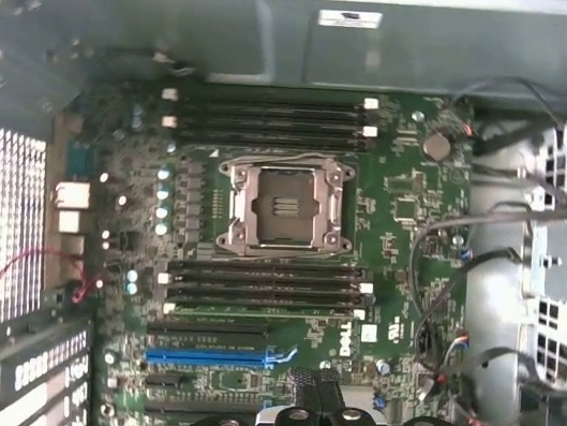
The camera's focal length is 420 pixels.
depth of the empty socket located at (280, 205)

Seen from the camera, the empty socket located at (280, 205) lies at a depth of 32.4 cm.

Need depth of point (146, 65) from the camera.

From the lens, point (146, 65) is about 29.7 cm away.

Point (415, 239): more than 60 cm from the lens or not?

Nope.

How far into the scene is point (221, 220), counting from the camera?

Measured from the camera, point (221, 220) is 32.6 cm away.

Tell me the distance between point (221, 220) and the empty socket located at (280, 205).

Point (221, 220) and the empty socket located at (280, 205) sit about 4.7 cm from each other.

What is the distance between the camera and point (398, 201)?

Point (398, 201) sits 32.6 cm from the camera.

I'm checking: point (85, 161) further than 10 cm from the camera?

Yep.

